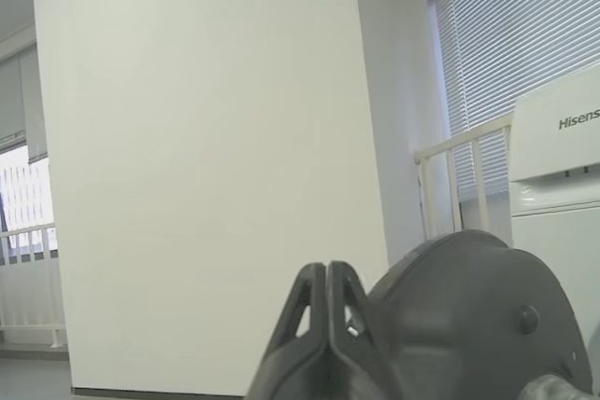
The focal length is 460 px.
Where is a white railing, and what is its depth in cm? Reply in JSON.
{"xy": [13, 280], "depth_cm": 288.6}
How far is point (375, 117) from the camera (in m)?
1.61
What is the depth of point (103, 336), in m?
2.12
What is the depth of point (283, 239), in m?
1.76
